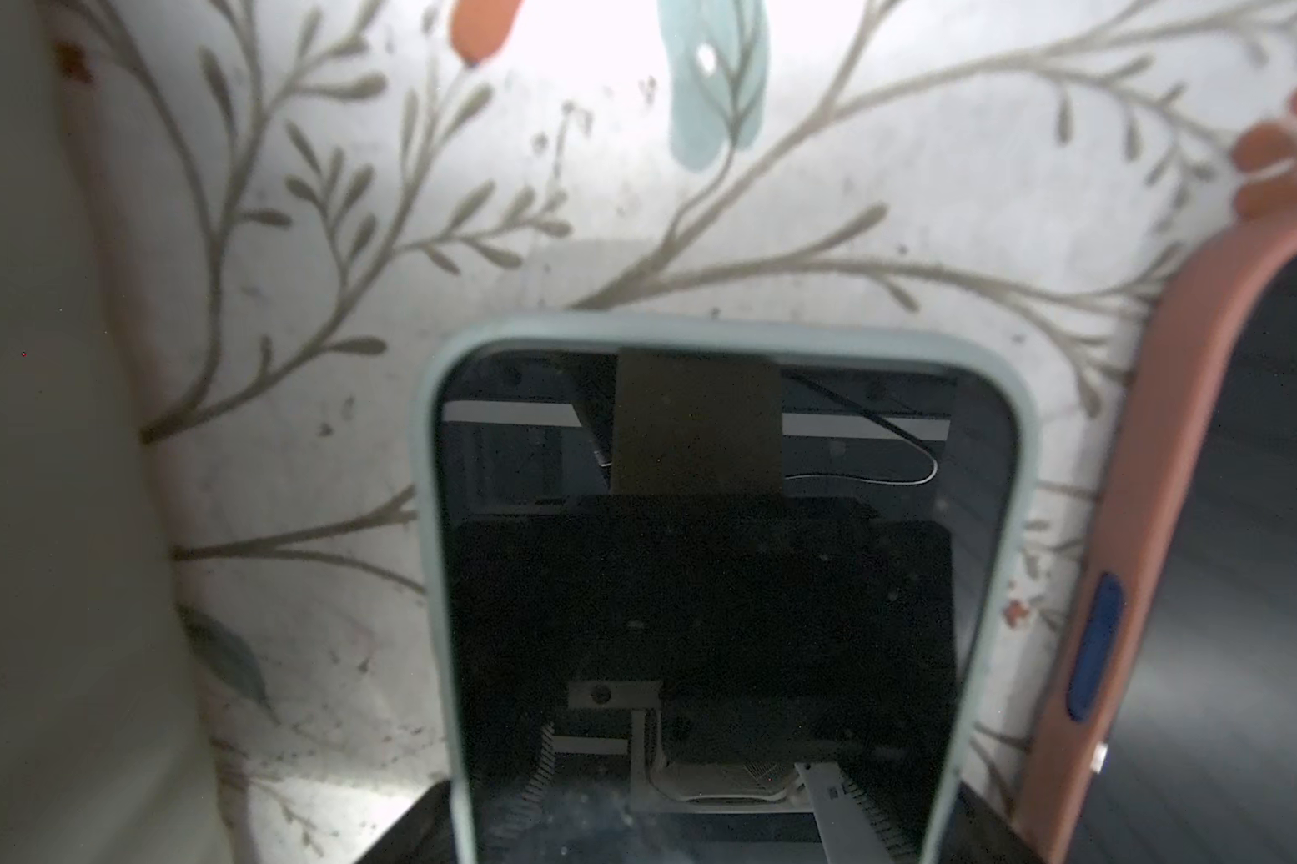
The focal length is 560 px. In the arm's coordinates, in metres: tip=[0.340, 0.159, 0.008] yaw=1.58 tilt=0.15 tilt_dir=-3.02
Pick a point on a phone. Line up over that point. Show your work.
Phone: at (1293, 836)
Going straight down, the gripper lands at: (708, 801)
Offset right in the image ≈ 0.089 m
Offset up in the image ≈ 0.005 m, ignoring height (the point only appears below the landing spot because of the viewpoint)
Image right, in the arm's axes = (cos(yaw), sin(yaw)) = (cos(1.58), sin(1.58)) = (-0.009, 1.000)
Image up, in the arm's axes = (-sin(yaw), cos(yaw)) = (-1.000, -0.009)
Move = offset right · image right + offset up · image up = 0.089 · (-0.009, 1.000) + 0.005 · (-1.000, -0.009) = (-0.006, 0.089) m
Goal = tip + move = (0.340, 0.159) + (-0.006, 0.089) = (0.334, 0.248) m
Distance to move = √((-0.006)² + 0.089²) = 0.089 m
Lined up before moving (within 0.02 m)? 0.089 ≥ 0.02, so no
